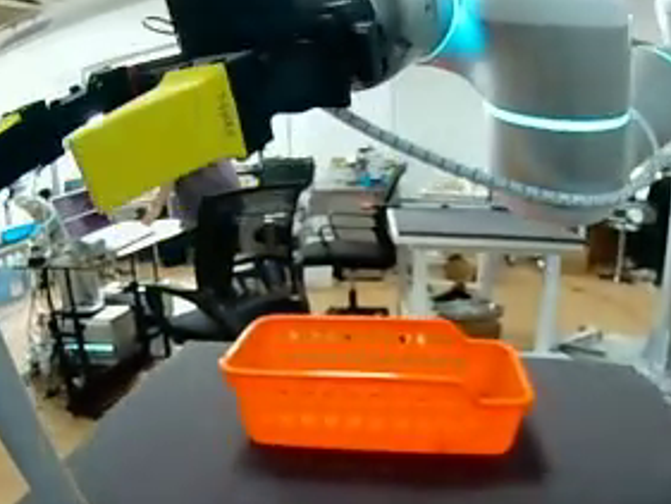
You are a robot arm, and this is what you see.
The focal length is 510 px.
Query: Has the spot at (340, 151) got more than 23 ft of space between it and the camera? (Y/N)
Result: N
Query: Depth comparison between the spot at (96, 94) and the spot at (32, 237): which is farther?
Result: spot at (32, 237)
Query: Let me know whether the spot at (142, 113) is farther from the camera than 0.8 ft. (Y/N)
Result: N
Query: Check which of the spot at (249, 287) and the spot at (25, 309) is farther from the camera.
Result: spot at (25, 309)
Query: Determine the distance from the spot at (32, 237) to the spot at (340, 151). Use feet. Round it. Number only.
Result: 11
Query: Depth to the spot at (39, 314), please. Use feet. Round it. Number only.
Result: 9
